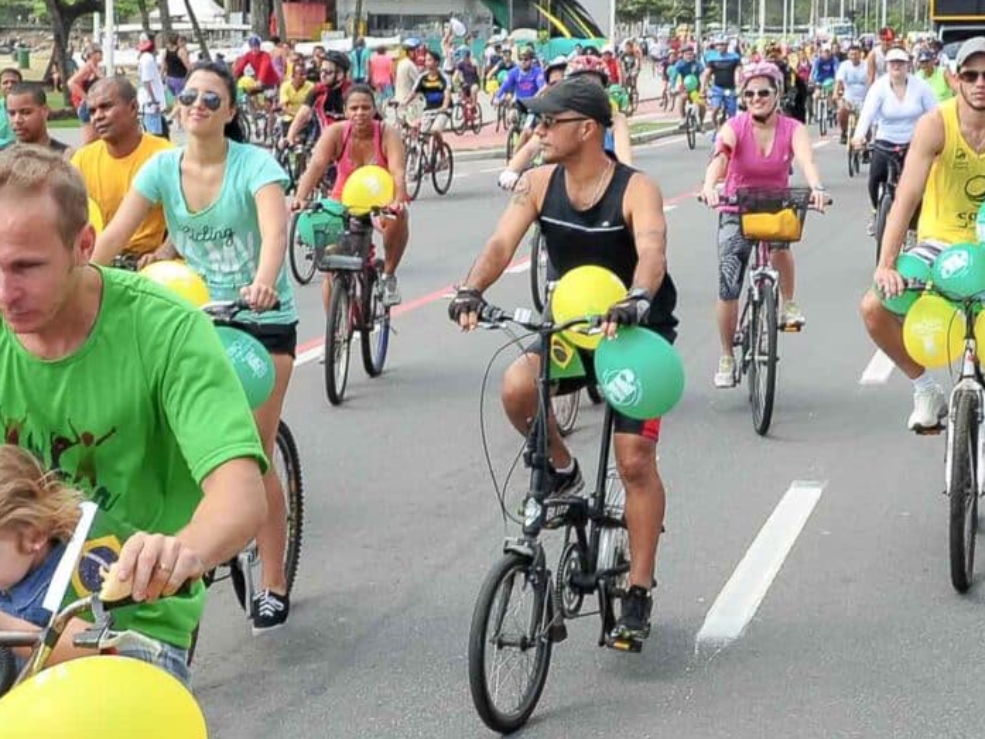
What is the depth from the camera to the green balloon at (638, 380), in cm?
757.0
